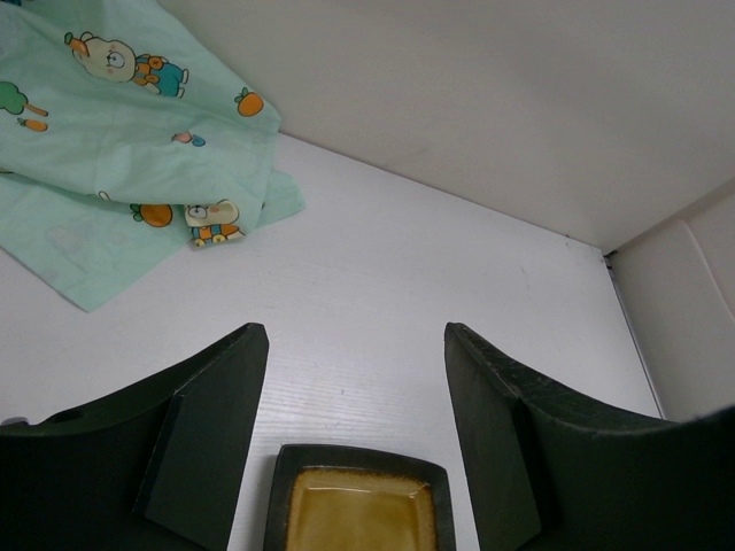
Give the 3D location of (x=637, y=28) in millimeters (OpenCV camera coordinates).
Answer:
(316, -300, 525)

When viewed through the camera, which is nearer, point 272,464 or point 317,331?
point 272,464

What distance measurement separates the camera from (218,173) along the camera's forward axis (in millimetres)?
500

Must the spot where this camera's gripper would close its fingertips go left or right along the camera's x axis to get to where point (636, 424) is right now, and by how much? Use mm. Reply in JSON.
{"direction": "right", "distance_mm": 45}

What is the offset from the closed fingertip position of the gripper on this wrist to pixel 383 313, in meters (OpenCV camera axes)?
(0.021, 0.024, 0.419)

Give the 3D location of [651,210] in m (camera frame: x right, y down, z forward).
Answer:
(0.534, -0.136, 0.846)

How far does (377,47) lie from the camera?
52.8 cm

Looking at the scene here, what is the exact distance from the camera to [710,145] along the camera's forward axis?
2.308 ft

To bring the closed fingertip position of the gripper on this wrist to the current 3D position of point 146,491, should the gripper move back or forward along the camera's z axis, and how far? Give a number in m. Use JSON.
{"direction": "back", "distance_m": 0.078}

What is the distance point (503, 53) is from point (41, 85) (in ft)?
1.729

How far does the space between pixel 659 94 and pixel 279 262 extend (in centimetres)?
56.4

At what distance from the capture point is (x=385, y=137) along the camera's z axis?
0.649 m

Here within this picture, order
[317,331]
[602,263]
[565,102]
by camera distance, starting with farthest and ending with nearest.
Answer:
[602,263] > [565,102] > [317,331]

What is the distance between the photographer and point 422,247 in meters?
0.664

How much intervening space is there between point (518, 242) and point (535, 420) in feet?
2.527

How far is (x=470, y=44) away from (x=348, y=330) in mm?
369

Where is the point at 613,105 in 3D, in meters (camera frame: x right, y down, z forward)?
(0.340, -0.248, 0.623)

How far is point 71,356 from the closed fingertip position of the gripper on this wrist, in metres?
0.343

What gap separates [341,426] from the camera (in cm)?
47.1

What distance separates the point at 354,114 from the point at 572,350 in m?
0.505

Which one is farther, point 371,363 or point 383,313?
point 383,313

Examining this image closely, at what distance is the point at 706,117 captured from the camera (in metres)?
0.653

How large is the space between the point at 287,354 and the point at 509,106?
0.444 meters

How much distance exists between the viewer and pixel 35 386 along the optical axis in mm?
358

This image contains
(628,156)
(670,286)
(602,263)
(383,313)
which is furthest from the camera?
(602,263)

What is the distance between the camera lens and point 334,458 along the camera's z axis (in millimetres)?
432
